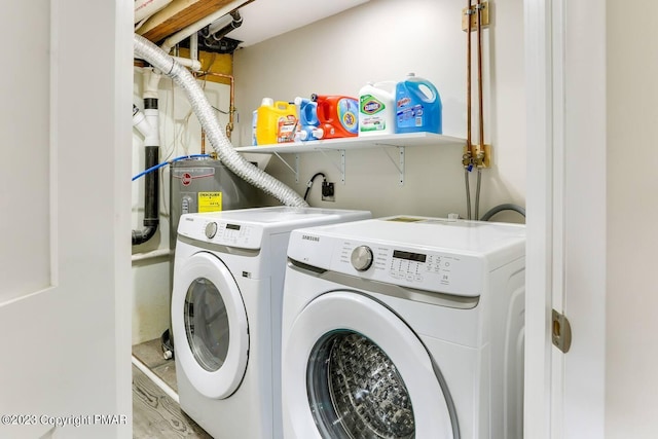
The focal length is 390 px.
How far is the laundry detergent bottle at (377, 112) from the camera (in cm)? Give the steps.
Opposite edges: (377, 82), (377, 135)
Actual span ≈ 25.1 cm
Span in pixels = 135 - 82 = 53 px
Depth = focal length * actual span / span in pixels = 390 * 25.1 / 53 = 184.7 cm
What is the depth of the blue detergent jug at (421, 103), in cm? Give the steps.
Opposite edges: (412, 73), (412, 132)
Actual span ≈ 27.2 cm
Span in pixels = 132 - 73 = 59 px
Depth = focal length * actual span / span in pixels = 390 * 27.2 / 59 = 179.8 cm
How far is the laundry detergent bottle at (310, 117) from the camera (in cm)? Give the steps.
Opposite edges: (308, 98), (307, 141)
Actual span ≈ 24.0 cm
Span in pixels = sqrt((308 - 307)^2 + (141 - 98)^2) = 43 px
Depth = focal length * actual span / span in pixels = 390 * 24.0 / 43 = 217.7 cm
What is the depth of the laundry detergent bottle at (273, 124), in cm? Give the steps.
Opposite edges: (271, 98), (271, 145)
Actual span ≈ 29.4 cm
Span in pixels = 145 - 98 = 47 px
Depth = focal length * actual span / span in pixels = 390 * 29.4 / 47 = 244.0 cm
